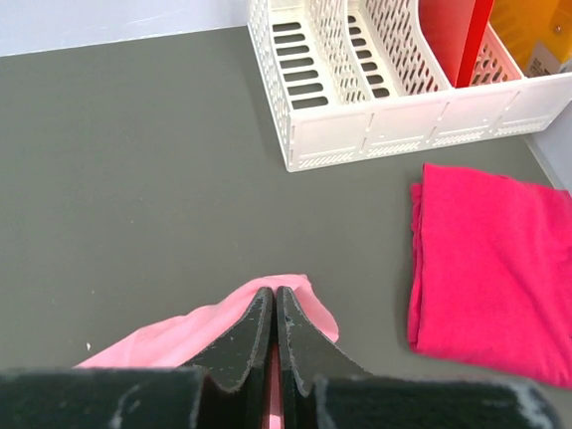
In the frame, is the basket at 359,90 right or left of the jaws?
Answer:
right
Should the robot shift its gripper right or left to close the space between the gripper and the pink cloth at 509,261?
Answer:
right
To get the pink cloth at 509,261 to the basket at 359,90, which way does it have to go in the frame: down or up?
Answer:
up
